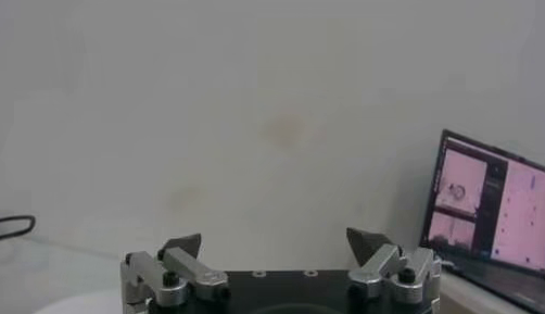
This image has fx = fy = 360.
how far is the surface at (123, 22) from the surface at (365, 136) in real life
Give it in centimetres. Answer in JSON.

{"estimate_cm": 54.3}

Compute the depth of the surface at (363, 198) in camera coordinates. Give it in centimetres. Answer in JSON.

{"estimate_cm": 80.2}

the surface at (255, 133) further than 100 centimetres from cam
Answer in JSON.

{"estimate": false}

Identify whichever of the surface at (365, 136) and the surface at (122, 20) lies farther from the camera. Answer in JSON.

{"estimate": "surface at (365, 136)"}

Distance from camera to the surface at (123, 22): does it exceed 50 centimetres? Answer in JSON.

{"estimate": true}

